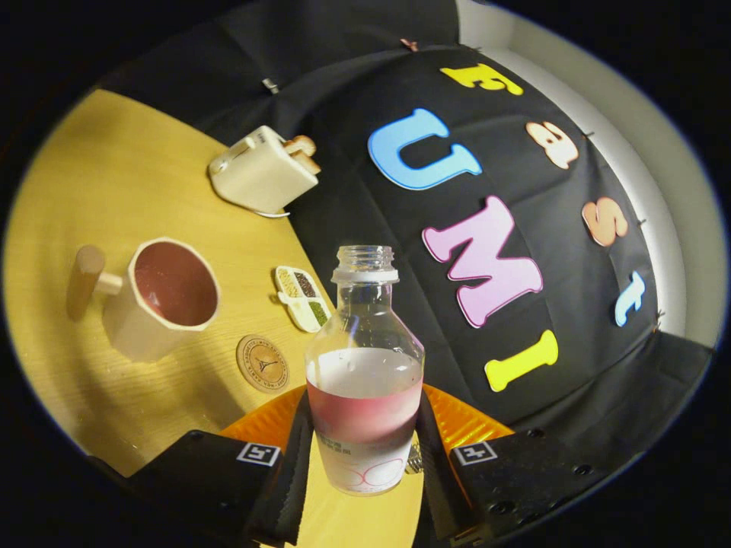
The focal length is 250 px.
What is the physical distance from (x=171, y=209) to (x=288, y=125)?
76.2 centimetres

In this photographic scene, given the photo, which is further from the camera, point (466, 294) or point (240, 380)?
point (466, 294)

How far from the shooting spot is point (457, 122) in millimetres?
658

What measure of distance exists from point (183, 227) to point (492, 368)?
33.78 inches

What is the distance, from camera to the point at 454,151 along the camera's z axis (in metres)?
0.661

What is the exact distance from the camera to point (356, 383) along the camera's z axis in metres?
0.093

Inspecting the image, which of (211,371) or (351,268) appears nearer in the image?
(351,268)

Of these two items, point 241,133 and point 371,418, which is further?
point 241,133

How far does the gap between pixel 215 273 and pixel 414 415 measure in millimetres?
317

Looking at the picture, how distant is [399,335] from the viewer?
0.346 ft

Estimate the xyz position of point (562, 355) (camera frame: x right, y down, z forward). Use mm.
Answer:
(682, 314, 620)

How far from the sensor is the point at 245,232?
455mm

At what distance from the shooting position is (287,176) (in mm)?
455

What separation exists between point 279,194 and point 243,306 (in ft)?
1.048

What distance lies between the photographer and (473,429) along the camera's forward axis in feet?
0.260

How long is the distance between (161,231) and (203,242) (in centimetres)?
8.2

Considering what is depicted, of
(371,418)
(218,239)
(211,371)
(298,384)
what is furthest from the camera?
(218,239)

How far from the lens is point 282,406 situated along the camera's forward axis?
0.346 feet

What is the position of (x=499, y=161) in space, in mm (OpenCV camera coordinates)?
(428, -421, 644)

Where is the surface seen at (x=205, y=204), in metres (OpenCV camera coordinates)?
(-0.287, -0.147, 0.368)

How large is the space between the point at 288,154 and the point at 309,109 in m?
0.569

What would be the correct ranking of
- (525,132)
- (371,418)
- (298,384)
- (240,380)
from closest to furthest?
(371,418), (240,380), (298,384), (525,132)

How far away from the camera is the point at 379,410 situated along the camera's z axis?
0.302 feet
